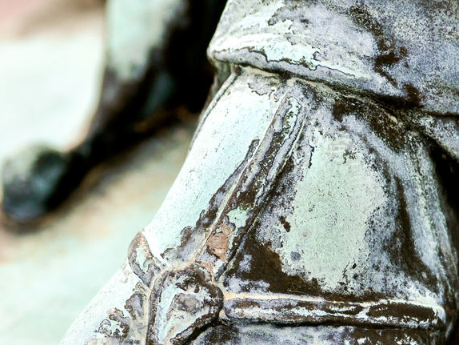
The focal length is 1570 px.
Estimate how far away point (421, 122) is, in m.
0.503
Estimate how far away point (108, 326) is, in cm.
47.8
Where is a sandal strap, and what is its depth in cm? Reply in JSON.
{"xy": [333, 310], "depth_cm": 48.1}
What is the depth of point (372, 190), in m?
0.492
